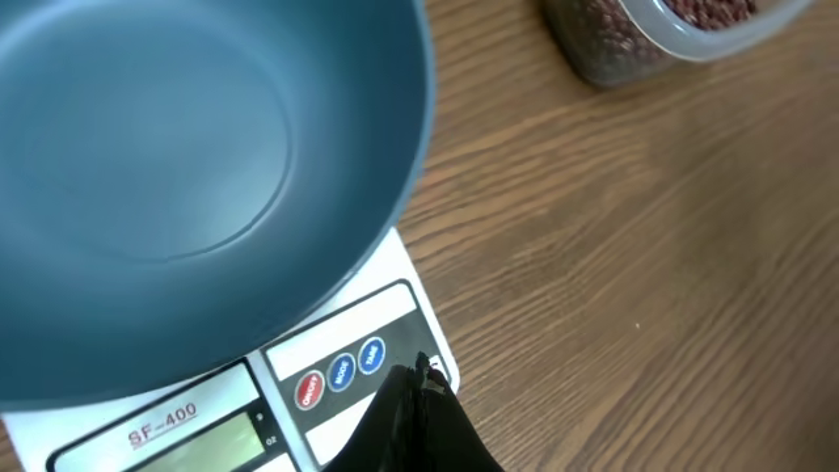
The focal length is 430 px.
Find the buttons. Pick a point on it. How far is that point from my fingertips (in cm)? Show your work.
Where the fingertips would meet: at (416, 387), depth ≈ 9.5 cm
Buttons: at (341, 371), depth ≈ 17.9 cm
Forward = object depth - fingertip depth = 17.9 - 9.5 = 8.4 cm
Right of the fingertips ≈ -3.2 cm
Down from the fingertips ≈ 2.3 cm
Distance = √(forward² + right² + down²) = √(8.4² + (-3.2)² + 2.3²) = 9.3 cm
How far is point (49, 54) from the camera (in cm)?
14.7
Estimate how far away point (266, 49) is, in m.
0.168
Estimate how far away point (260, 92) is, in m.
0.168
